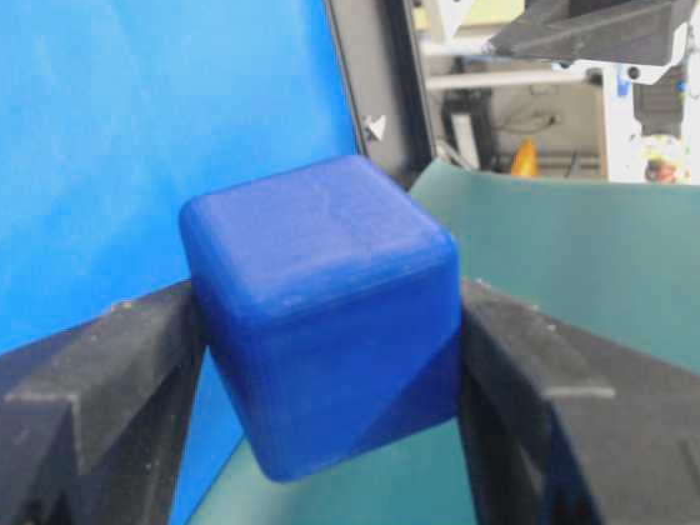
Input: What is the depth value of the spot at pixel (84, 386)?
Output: about 0.095 m
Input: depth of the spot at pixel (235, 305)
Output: about 0.118 m
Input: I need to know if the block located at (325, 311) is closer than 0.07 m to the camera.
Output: no
